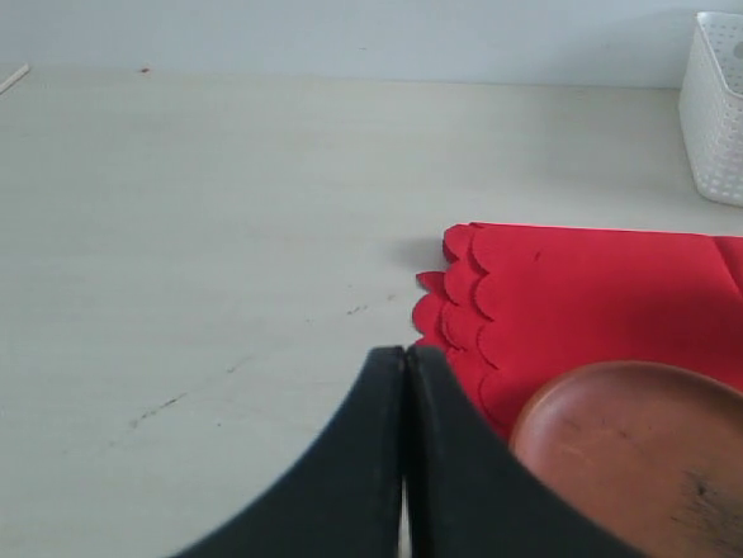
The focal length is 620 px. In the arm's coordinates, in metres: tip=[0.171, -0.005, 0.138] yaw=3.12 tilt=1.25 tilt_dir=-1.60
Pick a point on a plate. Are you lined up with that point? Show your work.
Plate: at (659, 458)
Going straight down, the gripper lands: below the image
Error right in the image: about 0.121 m
Error up in the image: about 0.085 m
Image right, in the arm's axes = (cos(yaw), sin(yaw)) = (cos(3.12), sin(3.12)) = (-1.000, 0.022)
Image up, in the arm's axes = (-sin(yaw), cos(yaw)) = (-0.022, -1.000)
Move = error right * image right + error up * image up = 0.121 * (-1.000, 0.022) + 0.085 * (-0.022, -1.000) = (-0.123, -0.082) m
Goal = tip + move = (0.171, -0.005) + (-0.123, -0.082) = (0.048, -0.087) m
Length of the move = sqrt((-0.123)^2 + (-0.082)^2) = 0.148 m
Lined up (within 0.02 m)? 0.148 >= 0.02, so no
